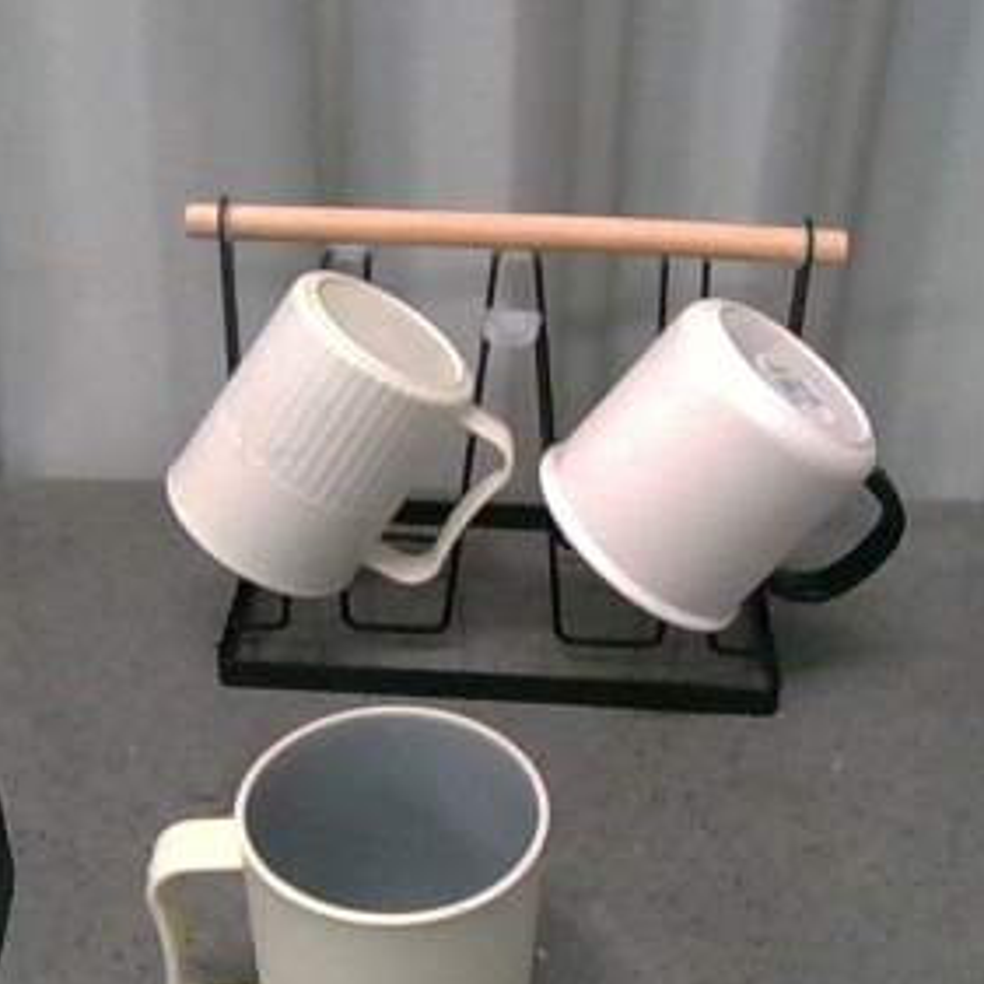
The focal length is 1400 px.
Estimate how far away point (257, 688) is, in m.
0.568
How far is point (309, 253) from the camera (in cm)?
56.4
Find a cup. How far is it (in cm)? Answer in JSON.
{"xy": [386, 828], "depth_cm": 42.7}
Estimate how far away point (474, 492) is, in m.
0.532
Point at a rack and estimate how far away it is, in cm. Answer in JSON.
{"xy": [520, 625], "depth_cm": 60.4}
